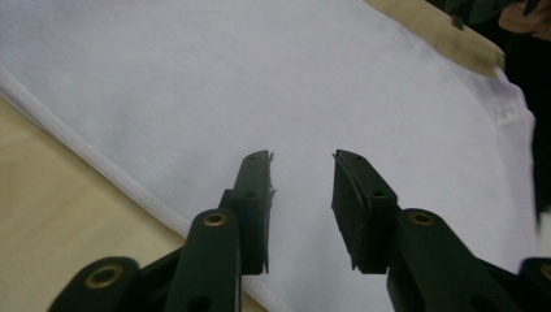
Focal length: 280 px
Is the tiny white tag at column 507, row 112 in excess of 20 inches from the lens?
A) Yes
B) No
B
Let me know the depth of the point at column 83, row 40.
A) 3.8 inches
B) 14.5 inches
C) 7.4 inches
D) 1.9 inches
C
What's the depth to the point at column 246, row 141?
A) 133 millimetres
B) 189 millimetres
B
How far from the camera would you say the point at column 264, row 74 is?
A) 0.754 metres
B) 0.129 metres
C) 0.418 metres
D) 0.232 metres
D
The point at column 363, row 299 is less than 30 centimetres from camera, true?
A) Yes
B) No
A
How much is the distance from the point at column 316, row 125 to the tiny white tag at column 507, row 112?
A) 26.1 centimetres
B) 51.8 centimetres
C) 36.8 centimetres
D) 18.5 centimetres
A
